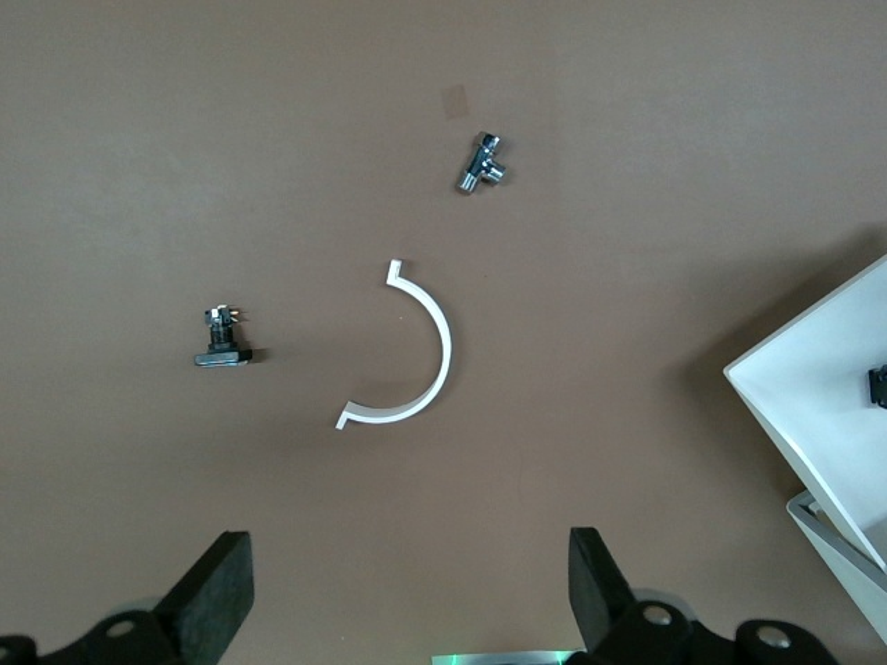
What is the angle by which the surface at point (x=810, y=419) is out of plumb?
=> 80 degrees
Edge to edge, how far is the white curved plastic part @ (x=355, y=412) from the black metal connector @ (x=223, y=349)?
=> 0.112 meters
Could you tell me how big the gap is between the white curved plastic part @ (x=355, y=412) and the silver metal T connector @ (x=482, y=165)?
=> 0.101 meters
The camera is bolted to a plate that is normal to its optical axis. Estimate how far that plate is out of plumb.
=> 78 degrees
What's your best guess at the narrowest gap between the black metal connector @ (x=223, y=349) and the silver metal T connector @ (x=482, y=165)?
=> 0.273 meters
